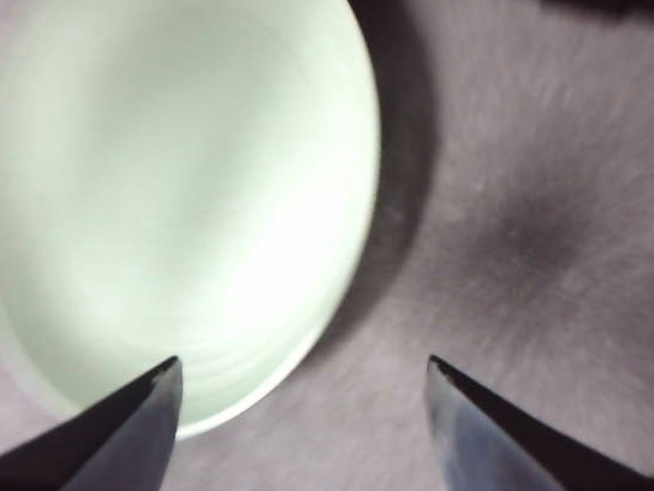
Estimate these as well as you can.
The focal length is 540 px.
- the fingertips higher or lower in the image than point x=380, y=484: higher
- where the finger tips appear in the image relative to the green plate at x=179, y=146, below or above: below
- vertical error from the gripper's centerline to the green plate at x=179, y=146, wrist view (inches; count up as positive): 1.3
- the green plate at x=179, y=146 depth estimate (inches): 9.6
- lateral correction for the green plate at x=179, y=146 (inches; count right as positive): -2.2
